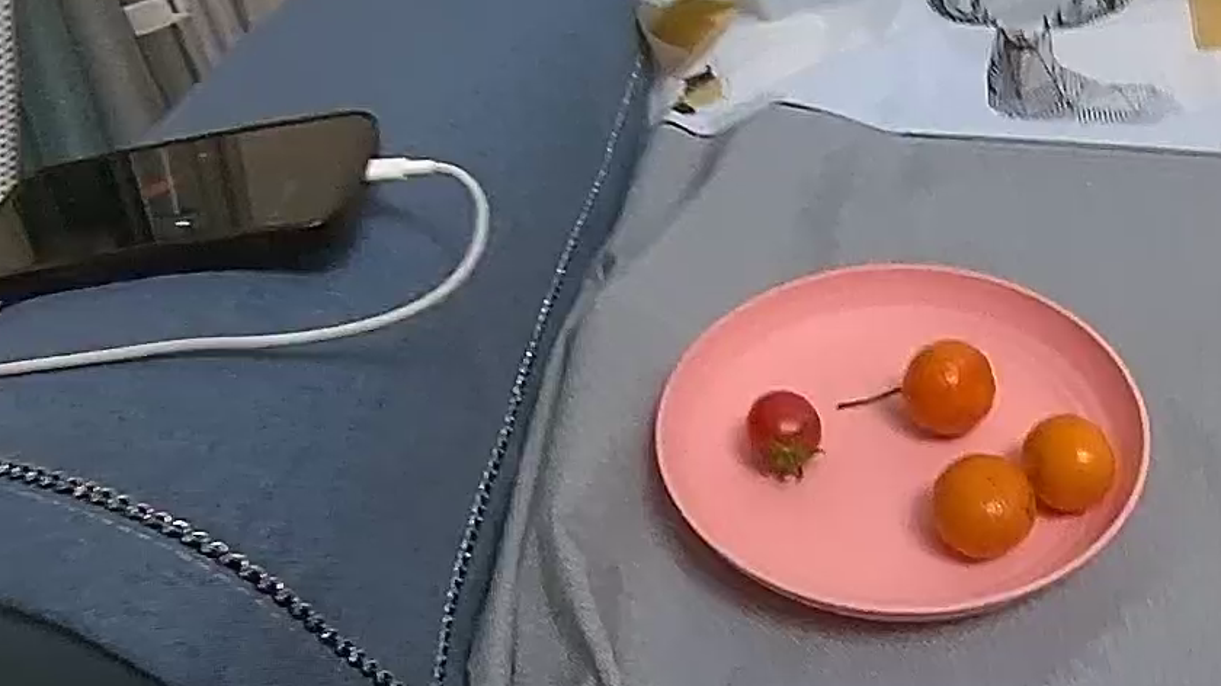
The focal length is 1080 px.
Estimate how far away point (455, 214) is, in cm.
38.6
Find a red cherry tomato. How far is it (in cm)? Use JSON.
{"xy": [788, 433], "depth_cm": 43.0}
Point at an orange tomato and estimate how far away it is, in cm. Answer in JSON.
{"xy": [981, 505], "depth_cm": 39.0}
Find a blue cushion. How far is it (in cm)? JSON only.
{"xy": [279, 531], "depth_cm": 28.9}
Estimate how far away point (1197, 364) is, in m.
0.47
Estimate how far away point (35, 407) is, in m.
0.28
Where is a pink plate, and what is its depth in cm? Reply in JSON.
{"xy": [843, 538], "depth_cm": 41.8}
